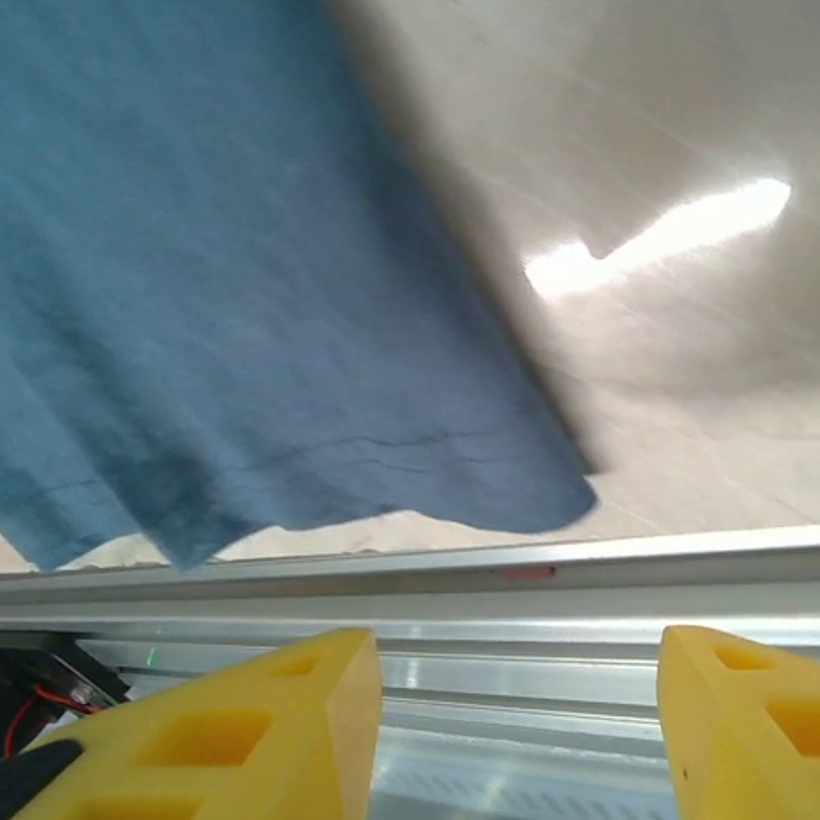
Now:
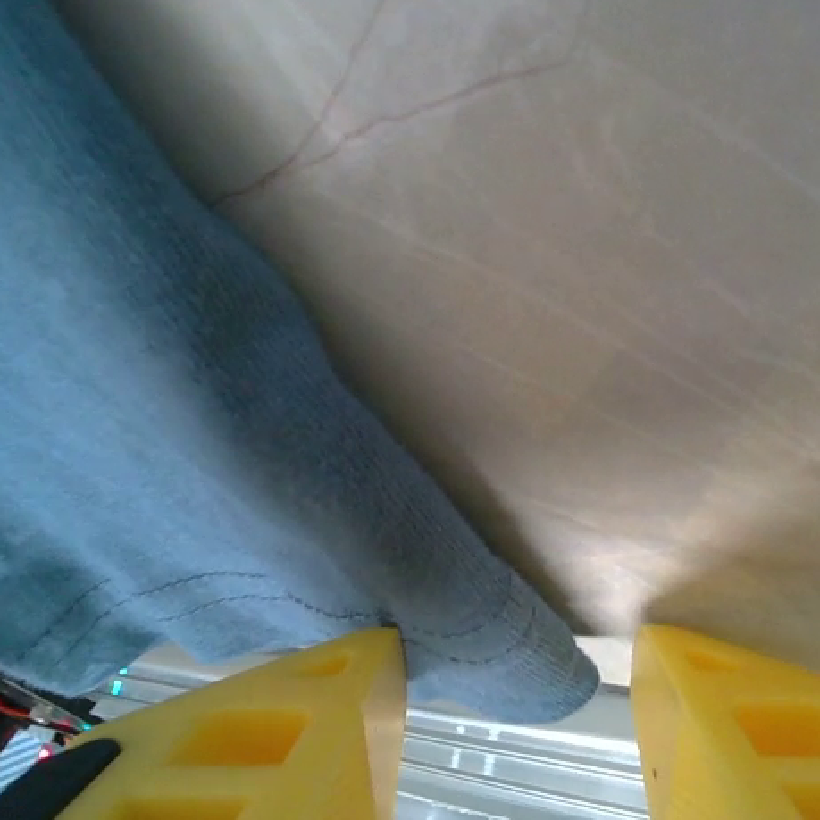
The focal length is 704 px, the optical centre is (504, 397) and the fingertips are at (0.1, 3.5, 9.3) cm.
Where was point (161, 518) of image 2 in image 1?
[280, 397]
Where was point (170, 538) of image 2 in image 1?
[283, 415]
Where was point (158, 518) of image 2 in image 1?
[277, 398]
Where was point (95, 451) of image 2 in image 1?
[248, 335]
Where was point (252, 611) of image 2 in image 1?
[339, 481]
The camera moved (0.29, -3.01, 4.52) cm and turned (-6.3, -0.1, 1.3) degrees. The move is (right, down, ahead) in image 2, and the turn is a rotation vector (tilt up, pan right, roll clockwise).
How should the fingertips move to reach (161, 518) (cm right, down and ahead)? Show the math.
In image 1: (280, 397)
Lens distortion: small
Corrected for the turn = (280, 397) rotated by (6.3, 0.1, -1.3) degrees = (279, 324)
Disparity in y = 324 - 518 = -194 px
Pixels from centre = 324 - 397 = -73 px
Depth = (focal length * move down - pixels from centre * move ahead) / disparity = (704 * (-3.01) - (-73) * 4.52) / (-194) = (-2119.04 - (-329.96)) / (-194) = -1789.08 / (-194) = 9.2 cm
Right of the camera = (x - centre x) * depth / focal length = (161 - 504) * 9.2 / 704 = -4.5 cm
Down from the camera = (y - centre y) * depth / focal length = (518 - 397) * 9.2 / 704 = 1.6 cm
From the fingertips = (right, down, depth) - fingertips = (-4.5, 1.6, 9.2) - (0.1, 3.5, 9.3) = (-4.6, -1.9, -0.1) cm
Between the fingers? no
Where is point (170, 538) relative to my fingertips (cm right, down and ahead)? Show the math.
In image 1: (283, 415)
Lens distortion: small
Corrected for the turn = (283, 415) rotated by (6.3, 0.1, -1.3) degrees = (283, 342)
Disparity in y = 342 - 538 = -196 px
Pixels from centre = 342 - 397 = -55 px
Depth = (focal length * move down - pixels from centre * move ahead) / disparity = (704 * (-3.01) - (-55) * 4.52) / (-196) = (-2119.04 - (-248.6)) / (-196) = -1870.44 / (-196) = 9.5 cm
Right of the camera = (x - centre x) * depth / focal length = (170 - 504) * 9.5 / 704 = -4.5 cm
Down from the camera = (y - centre y) * depth / focal length = (538 - 397) * 9.5 / 704 = 1.9 cm
From the fingertips = (right, down, depth) - fingertips = (-4.5, 1.9, 9.5) - (0.1, 3.5, 9.3) = (-4.6, -1.6, 0.2) cm
Between the fingers? maybe
